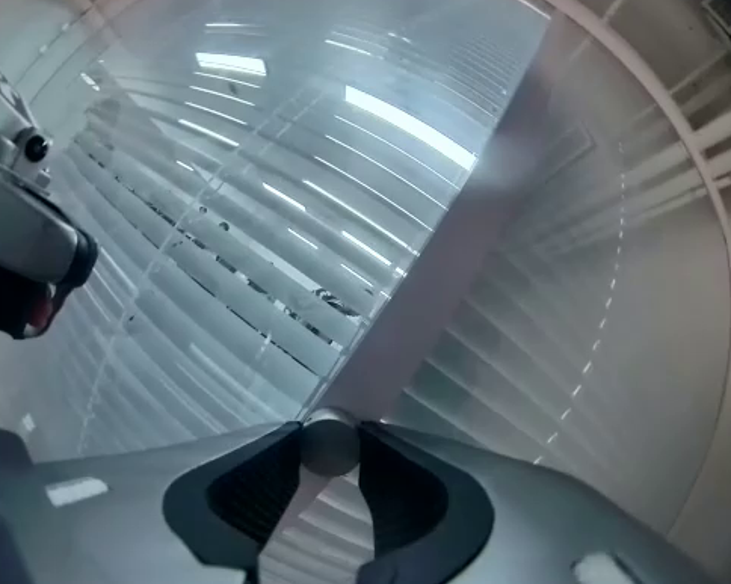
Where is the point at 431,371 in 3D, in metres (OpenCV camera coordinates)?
(0.043, 0.051, 0.141)

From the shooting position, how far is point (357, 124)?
168 millimetres

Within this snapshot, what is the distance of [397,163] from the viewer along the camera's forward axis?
0.166m

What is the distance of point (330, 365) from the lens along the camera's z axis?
5.39 inches

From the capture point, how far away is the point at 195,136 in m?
0.149

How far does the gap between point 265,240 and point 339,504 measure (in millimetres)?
194

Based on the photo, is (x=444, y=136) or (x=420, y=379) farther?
(x=444, y=136)

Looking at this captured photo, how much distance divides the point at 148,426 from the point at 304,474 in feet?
0.439

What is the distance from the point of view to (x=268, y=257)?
143 mm

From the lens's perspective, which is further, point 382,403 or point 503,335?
point 503,335

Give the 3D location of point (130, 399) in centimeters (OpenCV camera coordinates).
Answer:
(-18.3, 8.3, 11.0)

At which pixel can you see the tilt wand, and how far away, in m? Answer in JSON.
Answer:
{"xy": [328, 453], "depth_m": 0.094}

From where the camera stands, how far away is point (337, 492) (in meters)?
0.121

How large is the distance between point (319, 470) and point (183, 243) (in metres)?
0.176

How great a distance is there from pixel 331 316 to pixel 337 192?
0.088 meters

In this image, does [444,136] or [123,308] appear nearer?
[123,308]

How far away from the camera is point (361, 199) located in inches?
6.21

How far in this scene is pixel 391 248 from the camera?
0.507 ft
